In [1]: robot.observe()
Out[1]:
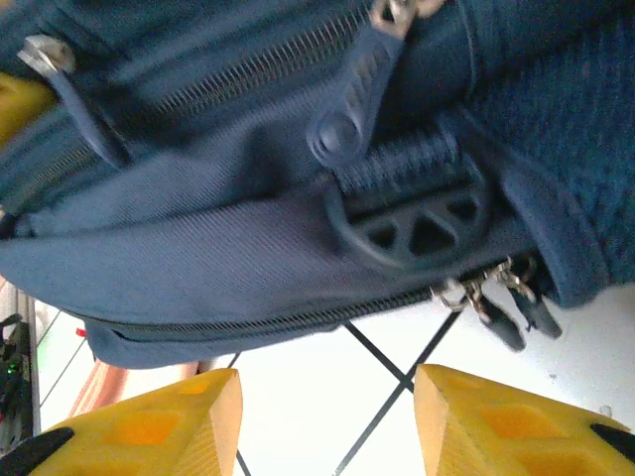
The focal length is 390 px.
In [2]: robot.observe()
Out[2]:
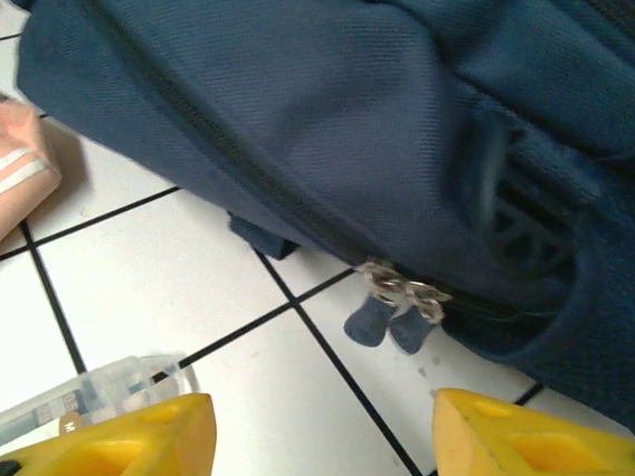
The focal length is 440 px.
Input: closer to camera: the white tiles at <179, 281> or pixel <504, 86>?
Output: pixel <504, 86>
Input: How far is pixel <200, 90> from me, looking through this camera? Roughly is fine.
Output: 12 cm
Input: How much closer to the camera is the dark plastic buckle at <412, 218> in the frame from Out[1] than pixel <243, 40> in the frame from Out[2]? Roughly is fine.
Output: 3 cm
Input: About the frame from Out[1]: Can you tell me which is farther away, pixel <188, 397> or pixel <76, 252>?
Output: pixel <76, 252>
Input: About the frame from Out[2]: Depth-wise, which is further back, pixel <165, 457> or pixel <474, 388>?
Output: pixel <474, 388>
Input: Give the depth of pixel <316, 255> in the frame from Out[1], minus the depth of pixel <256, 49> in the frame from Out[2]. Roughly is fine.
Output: -2 cm
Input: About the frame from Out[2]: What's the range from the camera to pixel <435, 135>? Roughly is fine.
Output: 11 cm
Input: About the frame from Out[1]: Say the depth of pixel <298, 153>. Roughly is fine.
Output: 10 cm
